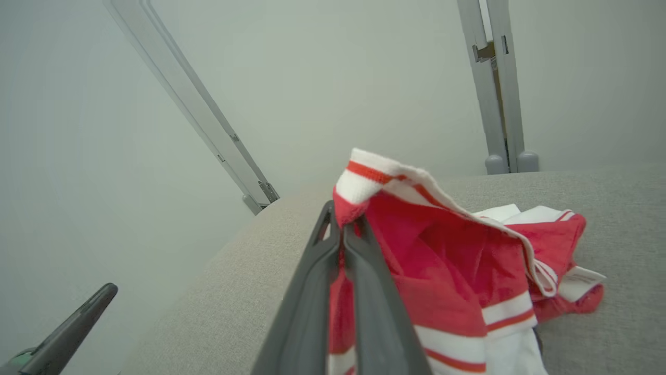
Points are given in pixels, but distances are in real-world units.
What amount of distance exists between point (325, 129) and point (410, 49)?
0.362 metres

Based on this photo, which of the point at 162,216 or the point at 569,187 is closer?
the point at 569,187

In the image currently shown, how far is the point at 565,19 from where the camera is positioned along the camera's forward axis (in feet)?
1.371

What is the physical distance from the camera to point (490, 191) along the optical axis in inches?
14.41

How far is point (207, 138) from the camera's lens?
109.9 cm

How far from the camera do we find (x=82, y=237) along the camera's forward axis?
0.788m

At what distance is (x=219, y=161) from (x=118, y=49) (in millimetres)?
507

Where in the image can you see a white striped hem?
(384, 174)

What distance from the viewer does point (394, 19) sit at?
0.562 meters

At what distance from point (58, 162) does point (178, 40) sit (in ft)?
2.001

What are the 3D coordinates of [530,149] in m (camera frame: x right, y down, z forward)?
(0.446, -0.080, 0.567)

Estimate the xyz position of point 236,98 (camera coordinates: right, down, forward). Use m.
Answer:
(-0.373, -0.342, 1.004)

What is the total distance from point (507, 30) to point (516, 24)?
1.7 cm

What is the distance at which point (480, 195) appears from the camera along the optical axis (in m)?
0.367

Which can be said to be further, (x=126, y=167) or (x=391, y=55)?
(x=126, y=167)

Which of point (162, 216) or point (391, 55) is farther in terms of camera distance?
point (162, 216)

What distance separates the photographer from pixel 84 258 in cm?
77.7

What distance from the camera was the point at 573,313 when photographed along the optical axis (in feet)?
0.638
